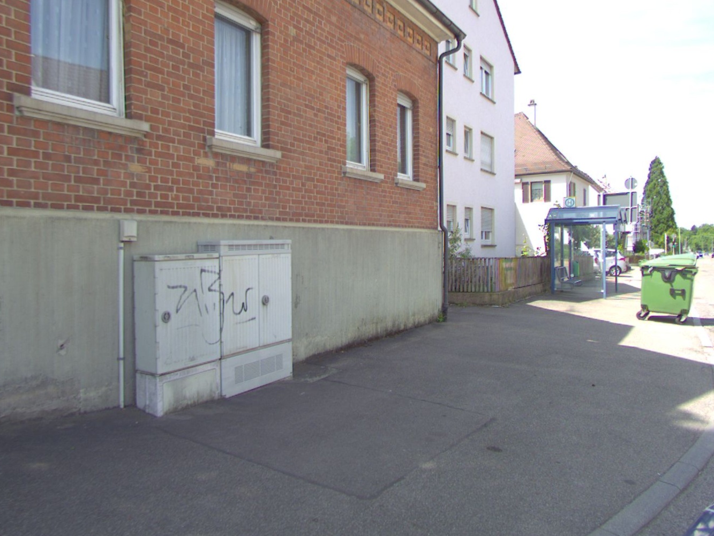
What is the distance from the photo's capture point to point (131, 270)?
4.48 metres

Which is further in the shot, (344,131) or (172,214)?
(344,131)

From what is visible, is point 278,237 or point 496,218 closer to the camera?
point 278,237

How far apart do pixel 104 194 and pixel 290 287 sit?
2.67 meters

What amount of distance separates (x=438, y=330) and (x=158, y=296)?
6.16 meters

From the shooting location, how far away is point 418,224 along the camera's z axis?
9.92m

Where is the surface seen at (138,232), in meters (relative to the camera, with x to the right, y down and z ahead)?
(-1.93, -0.30, 4.51)

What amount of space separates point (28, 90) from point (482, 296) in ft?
39.5

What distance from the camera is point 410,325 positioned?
9452 mm

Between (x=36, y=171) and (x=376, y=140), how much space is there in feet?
18.3

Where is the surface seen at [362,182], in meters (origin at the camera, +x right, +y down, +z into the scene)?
(0.08, -1.26, 8.15)

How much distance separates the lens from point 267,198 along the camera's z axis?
615 centimetres

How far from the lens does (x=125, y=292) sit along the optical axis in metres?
4.44

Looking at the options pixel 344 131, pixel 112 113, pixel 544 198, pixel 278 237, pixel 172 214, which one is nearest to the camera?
pixel 112 113

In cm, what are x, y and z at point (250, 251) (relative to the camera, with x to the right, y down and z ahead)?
(-108, -16, 532)

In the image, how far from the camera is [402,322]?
30.1ft

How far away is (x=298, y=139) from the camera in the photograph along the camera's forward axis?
668cm

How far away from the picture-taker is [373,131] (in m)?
8.51

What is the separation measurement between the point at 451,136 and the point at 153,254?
14294 millimetres

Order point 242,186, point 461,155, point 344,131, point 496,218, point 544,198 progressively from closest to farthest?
point 242,186, point 344,131, point 461,155, point 496,218, point 544,198

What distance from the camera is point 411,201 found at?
31.4 feet

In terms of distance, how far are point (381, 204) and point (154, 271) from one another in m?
4.88

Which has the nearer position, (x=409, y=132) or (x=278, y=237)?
(x=278, y=237)
